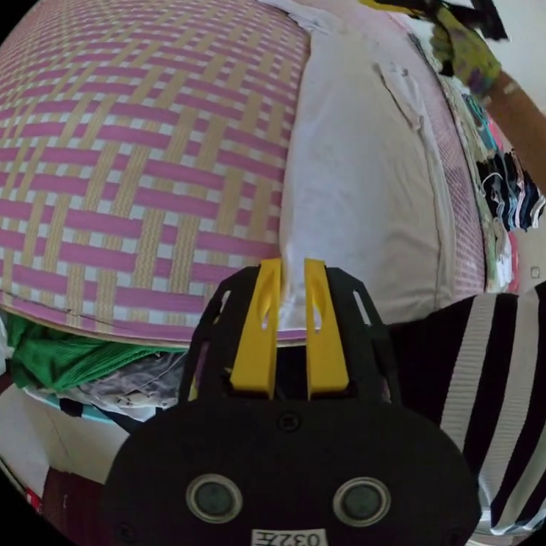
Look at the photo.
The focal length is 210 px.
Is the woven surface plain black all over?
No, it's pink, tan and white.

The spot at 433,267 and the spot at 372,197: which one is nearer to the camera?
spot at 372,197

How far off is the spot at 364,181 from whoever took this picture? Answer in cm. Number only.
30.7

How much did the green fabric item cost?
Can't tell from the photo.

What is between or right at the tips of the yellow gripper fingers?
The edge of a white piece of clothing is at the tips of the fingers.

